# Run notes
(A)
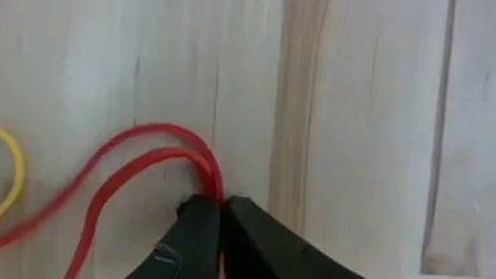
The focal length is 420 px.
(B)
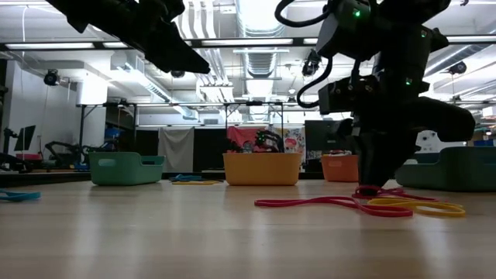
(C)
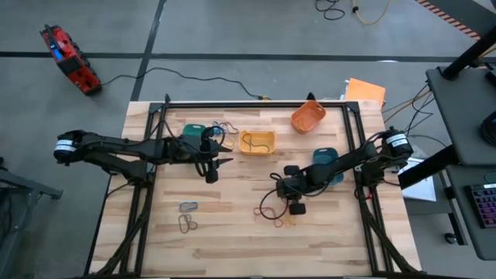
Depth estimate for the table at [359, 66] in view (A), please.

102 millimetres

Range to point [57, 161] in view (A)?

88 millimetres

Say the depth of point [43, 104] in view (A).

87 millimetres

